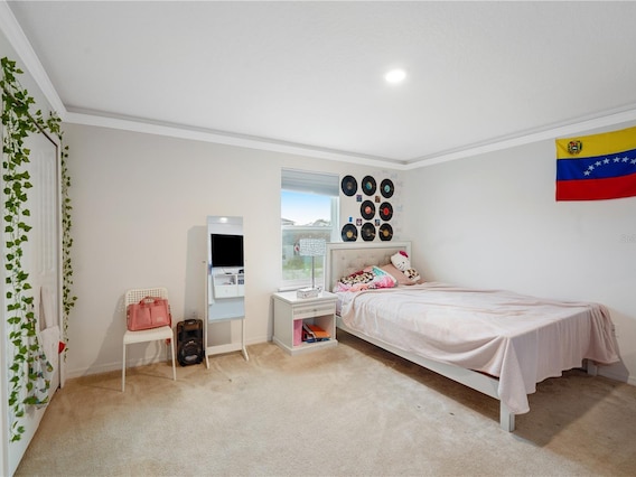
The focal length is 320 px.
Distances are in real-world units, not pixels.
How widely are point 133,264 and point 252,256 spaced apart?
1.27m

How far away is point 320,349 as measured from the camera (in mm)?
3746

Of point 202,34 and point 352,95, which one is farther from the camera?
point 352,95

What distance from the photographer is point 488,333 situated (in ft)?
7.97

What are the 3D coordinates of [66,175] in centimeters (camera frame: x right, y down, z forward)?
(-232, -58, 286)

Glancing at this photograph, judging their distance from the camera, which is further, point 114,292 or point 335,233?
point 335,233

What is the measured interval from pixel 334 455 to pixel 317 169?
326 cm

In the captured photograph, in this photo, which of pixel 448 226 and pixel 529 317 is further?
pixel 448 226

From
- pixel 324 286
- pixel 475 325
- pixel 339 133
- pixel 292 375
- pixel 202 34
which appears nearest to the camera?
pixel 202 34

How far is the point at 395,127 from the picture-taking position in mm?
3545

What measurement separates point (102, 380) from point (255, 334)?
5.24 ft

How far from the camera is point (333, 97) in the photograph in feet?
9.04

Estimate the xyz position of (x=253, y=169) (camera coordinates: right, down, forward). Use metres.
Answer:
(-0.78, -0.83, 3.85)

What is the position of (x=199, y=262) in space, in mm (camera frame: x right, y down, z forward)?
(-1309, 265, 3501)

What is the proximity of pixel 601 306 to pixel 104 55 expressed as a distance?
4.62m

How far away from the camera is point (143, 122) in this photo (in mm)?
3180

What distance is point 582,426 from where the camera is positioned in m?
2.39

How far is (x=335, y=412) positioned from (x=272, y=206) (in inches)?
94.4

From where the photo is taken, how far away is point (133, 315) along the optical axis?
2887 mm

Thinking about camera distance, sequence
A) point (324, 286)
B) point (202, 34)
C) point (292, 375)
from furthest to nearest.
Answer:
point (324, 286)
point (292, 375)
point (202, 34)

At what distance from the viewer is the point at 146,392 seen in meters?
2.68

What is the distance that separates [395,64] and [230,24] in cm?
112

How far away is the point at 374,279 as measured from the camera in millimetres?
4249
